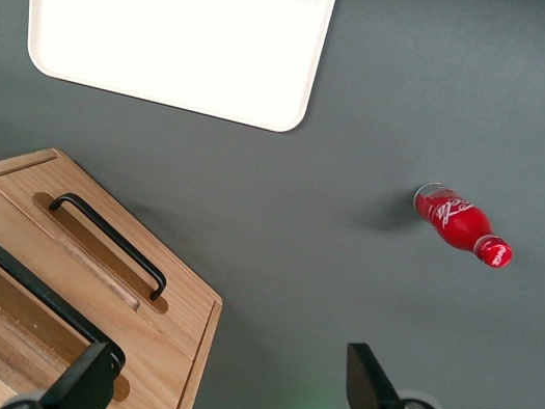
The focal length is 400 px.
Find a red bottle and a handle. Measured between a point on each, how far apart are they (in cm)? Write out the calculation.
Red bottle: at (463, 224), depth ≈ 43.7 cm
Handle: at (71, 197), depth ≈ 46.8 cm
Offset in the image plane ≈ 44.6 cm
Depth offset = 46.8 − 43.7 = 3.1 cm
Total distance = √(offset in the image plane² + depth offset²) = √(44.6² + 3.1²) = 44.7 cm
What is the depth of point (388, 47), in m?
0.507
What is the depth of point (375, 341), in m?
0.647
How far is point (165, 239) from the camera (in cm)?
61.9
